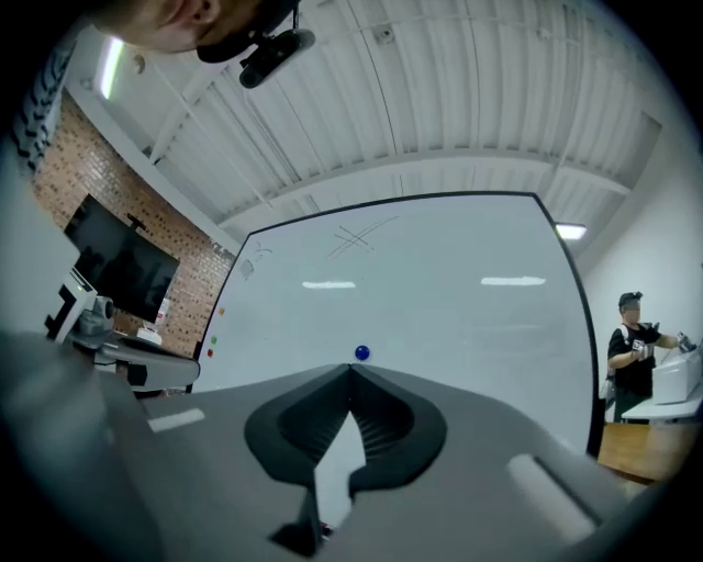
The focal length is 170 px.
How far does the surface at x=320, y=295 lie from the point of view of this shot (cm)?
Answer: 42.7cm
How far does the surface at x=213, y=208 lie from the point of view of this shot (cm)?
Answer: 211.0cm
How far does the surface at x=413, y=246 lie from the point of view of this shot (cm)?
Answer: 40.2cm
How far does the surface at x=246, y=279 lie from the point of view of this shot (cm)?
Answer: 59.2cm
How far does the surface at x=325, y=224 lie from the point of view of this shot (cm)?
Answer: 57.2cm
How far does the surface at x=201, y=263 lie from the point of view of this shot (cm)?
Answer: 203.5cm
